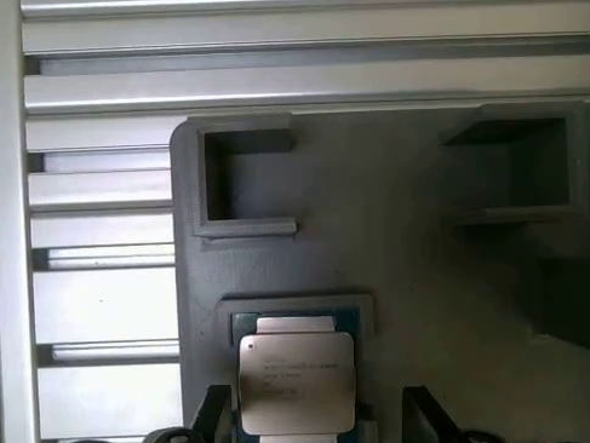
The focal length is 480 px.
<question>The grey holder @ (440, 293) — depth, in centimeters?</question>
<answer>18.5 cm</answer>
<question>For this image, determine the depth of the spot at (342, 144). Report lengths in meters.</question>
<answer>0.186 m</answer>
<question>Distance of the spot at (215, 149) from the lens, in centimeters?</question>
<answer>16.7 cm</answer>
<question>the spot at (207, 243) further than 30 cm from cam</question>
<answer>No</answer>
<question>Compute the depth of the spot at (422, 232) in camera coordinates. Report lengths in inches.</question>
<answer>7.3 in</answer>
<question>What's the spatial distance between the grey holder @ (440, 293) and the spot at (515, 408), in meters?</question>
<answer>0.055 m</answer>
